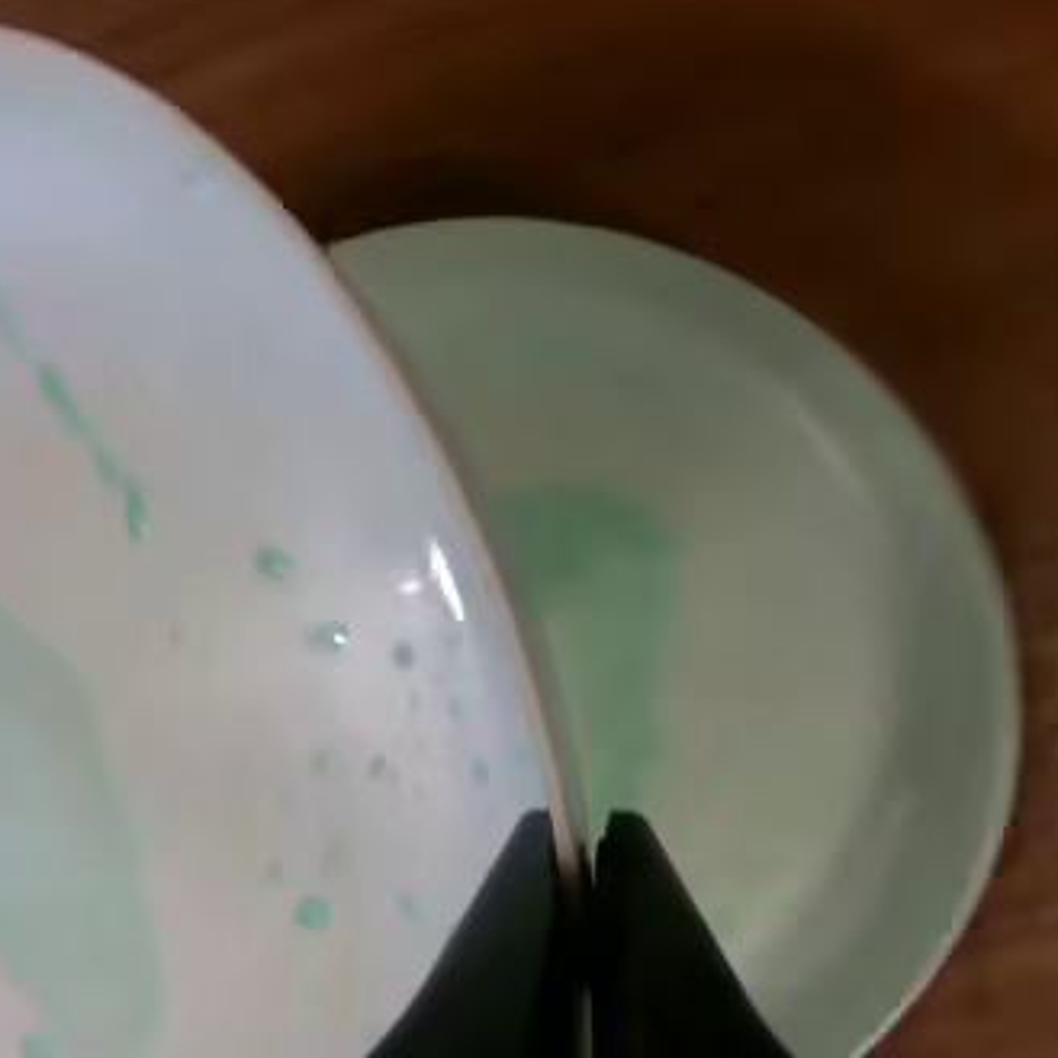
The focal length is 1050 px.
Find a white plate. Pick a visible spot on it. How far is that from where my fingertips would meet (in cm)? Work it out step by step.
Where the fingertips would meet: at (580, 858), depth ~ 9.5 cm
White plate: at (731, 522), depth ~ 20.8 cm
Forward = object depth - fingertip depth = 20.8 - 9.5 = 11.3 cm
Right of the fingertips ~ 3.0 cm
Down from the fingertips ~ -2.5 cm
Distance = sqrt(forward**2 + right**2 + down**2) = sqrt(11.3**2 + 3.0**2 + (-2.5)**2) = 12.0 cm
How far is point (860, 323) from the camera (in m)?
0.205
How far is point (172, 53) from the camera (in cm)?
21.1
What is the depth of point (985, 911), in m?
0.216
